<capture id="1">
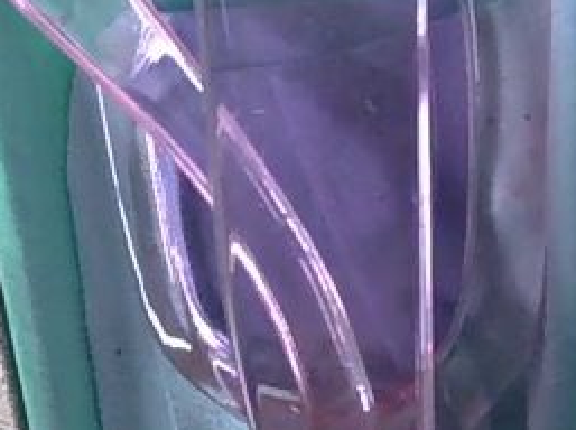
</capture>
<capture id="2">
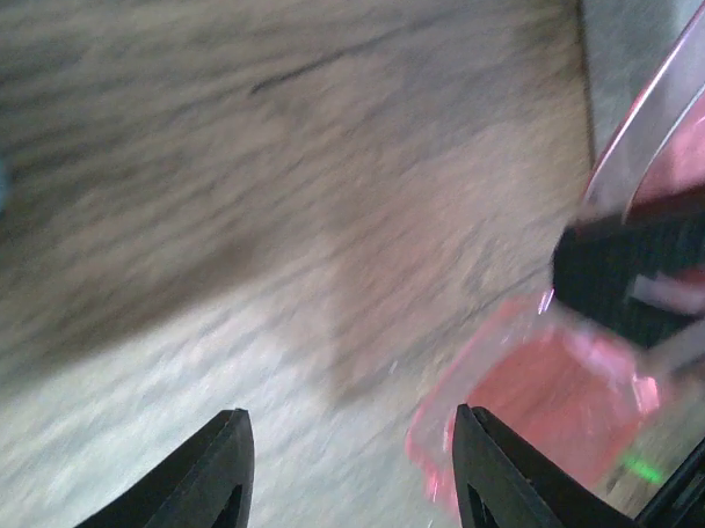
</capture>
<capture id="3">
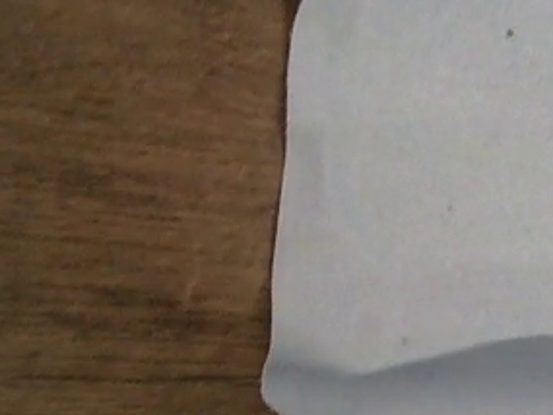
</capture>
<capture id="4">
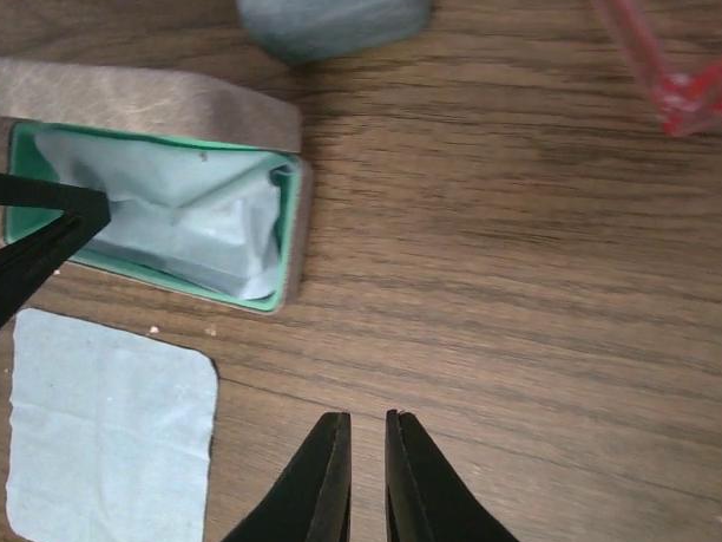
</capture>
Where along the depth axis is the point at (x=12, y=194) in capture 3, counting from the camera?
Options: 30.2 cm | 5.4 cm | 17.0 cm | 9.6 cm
9.6 cm
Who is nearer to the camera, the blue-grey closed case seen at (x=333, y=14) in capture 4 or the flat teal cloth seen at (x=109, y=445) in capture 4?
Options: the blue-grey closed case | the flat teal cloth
the blue-grey closed case
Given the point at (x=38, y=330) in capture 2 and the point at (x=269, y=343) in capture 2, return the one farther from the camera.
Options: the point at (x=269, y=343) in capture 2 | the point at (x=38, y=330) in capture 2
the point at (x=269, y=343) in capture 2
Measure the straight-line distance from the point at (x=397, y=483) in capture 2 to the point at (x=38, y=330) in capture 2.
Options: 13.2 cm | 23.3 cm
13.2 cm
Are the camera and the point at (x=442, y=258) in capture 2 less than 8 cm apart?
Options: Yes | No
No
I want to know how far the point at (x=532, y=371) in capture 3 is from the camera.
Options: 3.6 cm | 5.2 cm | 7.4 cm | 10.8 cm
10.8 cm
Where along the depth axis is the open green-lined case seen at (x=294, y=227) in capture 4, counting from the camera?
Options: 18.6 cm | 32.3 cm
18.6 cm
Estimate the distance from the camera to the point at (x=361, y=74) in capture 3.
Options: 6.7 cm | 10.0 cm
10.0 cm
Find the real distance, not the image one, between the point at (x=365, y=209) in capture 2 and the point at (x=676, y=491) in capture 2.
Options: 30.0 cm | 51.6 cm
30.0 cm
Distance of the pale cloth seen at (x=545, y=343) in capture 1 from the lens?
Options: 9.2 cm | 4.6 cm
9.2 cm
